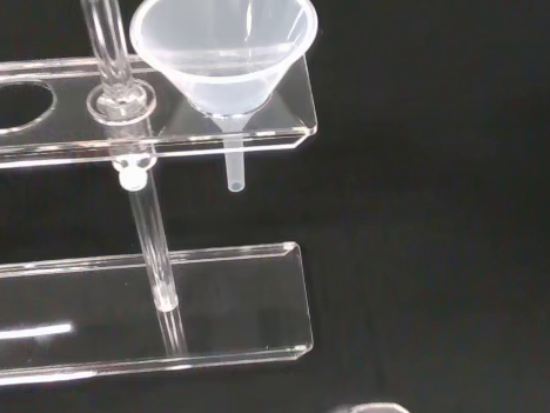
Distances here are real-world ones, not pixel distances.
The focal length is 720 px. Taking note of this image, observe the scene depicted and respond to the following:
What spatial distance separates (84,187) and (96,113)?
24.3cm

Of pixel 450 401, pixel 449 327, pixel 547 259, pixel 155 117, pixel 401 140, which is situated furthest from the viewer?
pixel 401 140

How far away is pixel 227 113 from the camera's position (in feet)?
1.17

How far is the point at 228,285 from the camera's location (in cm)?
51.8

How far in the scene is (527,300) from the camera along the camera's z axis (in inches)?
19.92

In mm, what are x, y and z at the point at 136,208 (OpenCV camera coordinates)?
(-82, 1, 423)

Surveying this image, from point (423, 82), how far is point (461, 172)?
12.6cm

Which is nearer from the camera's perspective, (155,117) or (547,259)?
(155,117)

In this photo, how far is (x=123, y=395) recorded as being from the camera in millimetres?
458

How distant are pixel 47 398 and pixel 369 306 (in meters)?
0.22

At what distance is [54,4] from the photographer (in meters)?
0.80

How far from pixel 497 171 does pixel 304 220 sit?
16.8 centimetres

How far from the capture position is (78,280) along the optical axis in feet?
1.72

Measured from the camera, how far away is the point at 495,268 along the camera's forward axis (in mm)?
527

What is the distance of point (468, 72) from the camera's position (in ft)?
2.29

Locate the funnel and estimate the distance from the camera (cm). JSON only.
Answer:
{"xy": [225, 44], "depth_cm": 37.8}

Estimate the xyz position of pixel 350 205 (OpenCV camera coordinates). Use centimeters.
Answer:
(6.1, -0.1, 57.5)

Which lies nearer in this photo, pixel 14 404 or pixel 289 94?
pixel 289 94
